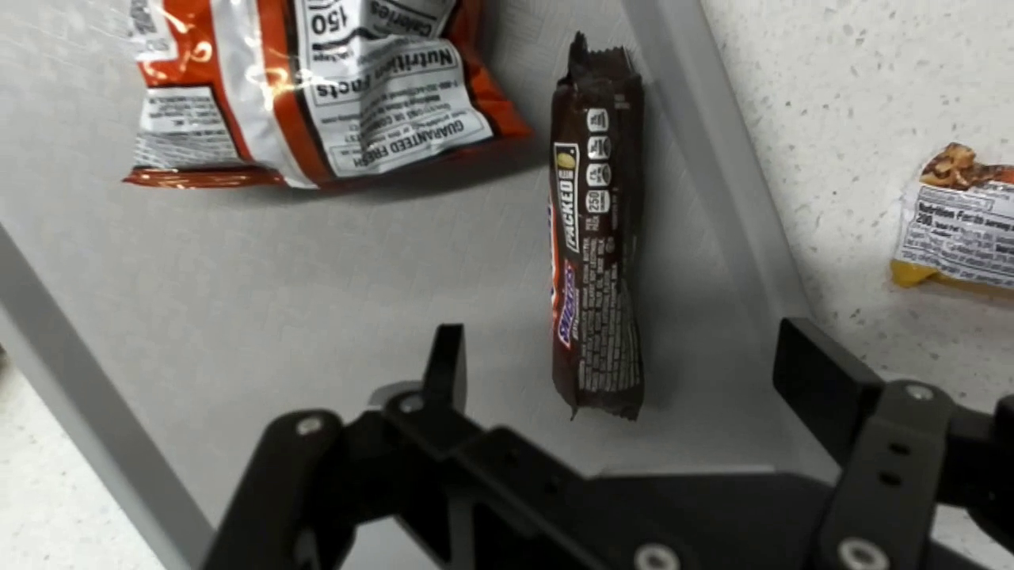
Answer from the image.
I'm about to grab the chocolate bar. How wide is it? Use a full sentence.

The span of the chocolate bar from edge to edge is 3.2 centimetres.

Could you work out the distance between the red bag near x=317, y=91 and the gray tray near x=277, y=317? Use a full sentence.

The 3D distance between the red bag and the gray tray comes to 11.7 centimetres.

Along the viewing direction, how far away is the gray tray? Use a full sentence.

The z-distance from the camera to the gray tray is 24.5 centimetres.

Measure the chocolate bar for me, longest side. Use a full sentence.

Lengthwise, the chocolate bar comes in at around 12.8 centimetres.

I'm trying to figure out if the chocolate bar or the red bag is closer to the camera. Which? Use a full sentence.

From the camera's viewpoint, the closer of the chocolate bar and the red bag is the red bag.

